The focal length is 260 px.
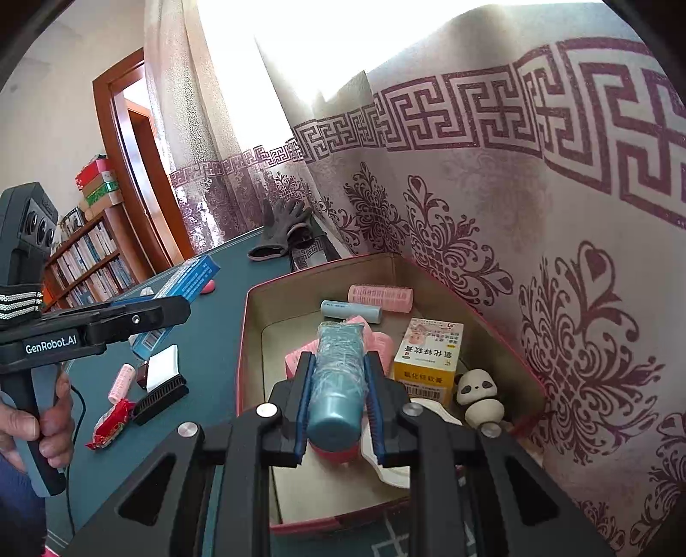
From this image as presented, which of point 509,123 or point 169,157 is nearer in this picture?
point 509,123

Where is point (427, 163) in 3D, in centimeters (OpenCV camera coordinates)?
(6.2, -8.9, 15.9)

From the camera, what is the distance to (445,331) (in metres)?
0.188

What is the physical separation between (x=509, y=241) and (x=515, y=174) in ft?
0.154

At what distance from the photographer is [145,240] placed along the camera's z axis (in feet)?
4.493

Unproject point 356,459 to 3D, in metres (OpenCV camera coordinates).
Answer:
(0.013, 0.119, 0.160)

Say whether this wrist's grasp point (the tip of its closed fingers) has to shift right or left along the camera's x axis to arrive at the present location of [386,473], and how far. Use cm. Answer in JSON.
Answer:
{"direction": "right", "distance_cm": 2.7}

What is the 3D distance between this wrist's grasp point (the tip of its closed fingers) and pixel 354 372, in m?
0.026

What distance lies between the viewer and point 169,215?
1.660 m

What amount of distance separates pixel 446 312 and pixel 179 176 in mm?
741

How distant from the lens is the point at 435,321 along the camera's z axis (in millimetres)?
199

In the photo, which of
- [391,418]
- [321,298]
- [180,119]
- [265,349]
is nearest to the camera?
[391,418]

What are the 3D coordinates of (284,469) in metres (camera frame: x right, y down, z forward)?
(-0.039, 0.132, 0.161)

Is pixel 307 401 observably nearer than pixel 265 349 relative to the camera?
Yes

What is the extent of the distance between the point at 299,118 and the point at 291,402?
28.7 centimetres

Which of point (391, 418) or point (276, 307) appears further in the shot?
point (276, 307)

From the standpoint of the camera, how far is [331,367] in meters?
0.105

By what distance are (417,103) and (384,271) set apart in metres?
0.208

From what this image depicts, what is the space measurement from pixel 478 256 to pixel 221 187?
0.735 metres

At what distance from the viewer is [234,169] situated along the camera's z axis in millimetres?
659

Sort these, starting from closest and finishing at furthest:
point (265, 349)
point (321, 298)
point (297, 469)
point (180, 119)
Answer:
point (297, 469) → point (265, 349) → point (321, 298) → point (180, 119)

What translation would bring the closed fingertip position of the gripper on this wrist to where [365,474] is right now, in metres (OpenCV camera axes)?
(0.018, 0.088, 0.020)

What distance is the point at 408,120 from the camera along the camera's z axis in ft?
0.480

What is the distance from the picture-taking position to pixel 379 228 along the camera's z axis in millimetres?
360

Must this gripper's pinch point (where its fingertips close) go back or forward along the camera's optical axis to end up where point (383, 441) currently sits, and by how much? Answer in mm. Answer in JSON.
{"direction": "back", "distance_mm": 60}

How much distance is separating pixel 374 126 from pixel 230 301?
1.127 ft

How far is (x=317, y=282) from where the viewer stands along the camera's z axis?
0.306 m
